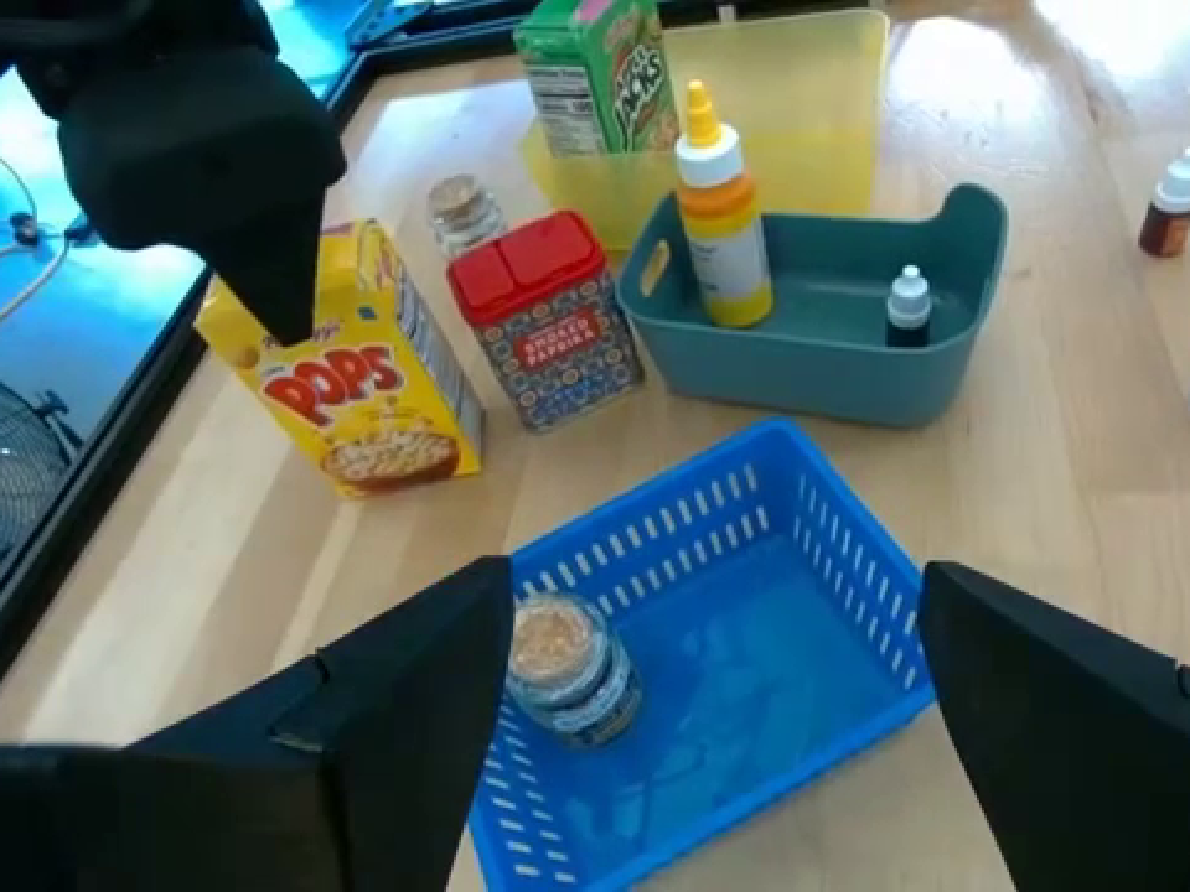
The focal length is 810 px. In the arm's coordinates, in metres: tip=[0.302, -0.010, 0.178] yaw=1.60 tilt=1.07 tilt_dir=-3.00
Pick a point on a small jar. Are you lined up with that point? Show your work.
Small jar: pixel (454, 209)
Spot straight below the gripper: below the image
Gap right in the image ~ -0.137 m
Gap up in the image ~ 0.319 m
Image right, in the arm's axes = (cos(yaw), sin(yaw)) = (cos(1.60), sin(1.60)) = (-0.029, 1.000)
Image up, in the arm's axes = (-sin(yaw), cos(yaw)) = (-1.000, -0.029)
Move = gap right * image right + gap up * image up = -0.137 * (-0.029, 1.000) + 0.319 * (-1.000, -0.029) = (-0.315, -0.146) m
New position = tip + move = (0.302, -0.010) + (-0.315, -0.146) = (-0.013, -0.156) m
Length of the move = sqrt((-0.315)**2 + (-0.146)**2) = 0.347 m
Lined up (within 0.02 m)? 0.347 >= 0.02, so no
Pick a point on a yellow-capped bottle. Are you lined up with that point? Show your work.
Yellow-capped bottle: pixel (722, 211)
Spot straight below the gripper: below the image
Gap right in the image ~ 0.003 m
Gap up in the image ~ 0.249 m
Image right, in the arm's axes = (cos(yaw), sin(yaw)) = (cos(1.60), sin(1.60)) = (-0.029, 1.000)
Image up, in the arm's axes = (-sin(yaw), cos(yaw)) = (-1.000, -0.029)
Move = gap right * image right + gap up * image up = 0.003 * (-0.029, 1.000) + 0.249 * (-1.000, -0.029) = (-0.249, -0.004) m
New position = tip + move = (0.302, -0.010) + (-0.249, -0.004) = (0.053, -0.014) m
Length of the move = sqrt((-0.249)**2 + (-0.004)**2) = 0.249 m
Lined up (within 0.02 m)? 0.249 >= 0.02, so no
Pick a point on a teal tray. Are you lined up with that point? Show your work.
Teal tray: pixel (834, 323)
Spot straight below the gripper: below the image
Gap right in the image ~ 0.048 m
Gap up in the image ~ 0.244 m
Image right, in the arm's axes = (cos(yaw), sin(yaw)) = (cos(1.60), sin(1.60)) = (-0.029, 1.000)
Image up, in the arm's axes = (-sin(yaw), cos(yaw)) = (-1.000, -0.029)
Move = gap right * image right + gap up * image up = 0.048 * (-0.029, 1.000) + 0.244 * (-1.000, -0.029) = (-0.245, 0.041) m
New position = tip + move = (0.302, -0.010) + (-0.245, 0.041) = (0.057, 0.031) m
Length of the move = sqrt((-0.245)**2 + 0.041**2) = 0.248 m
Lined up (within 0.02 m)? 0.248 >= 0.02, so no
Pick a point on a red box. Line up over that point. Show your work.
Red box: pixel (546, 313)
Spot straight below the gripper: below the image
Gap right in the image ~ -0.076 m
Gap up in the image ~ 0.212 m
Image right, in the arm's axes = (cos(yaw), sin(yaw)) = (cos(1.60), sin(1.60)) = (-0.029, 1.000)
Image up, in the arm's axes = (-sin(yaw), cos(yaw)) = (-1.000, -0.029)
Move = gap right * image right + gap up * image up = -0.076 * (-0.029, 1.000) + 0.212 * (-1.000, -0.029) = (-0.210, -0.082) m
New position = tip + move = (0.302, -0.010) + (-0.210, -0.082) = (0.092, -0.092) m
Length of the move = sqrt((-0.210)**2 + (-0.082)**2) = 0.225 m
Already lined up (within 0.02 m)? 0.225 >= 0.02, so no
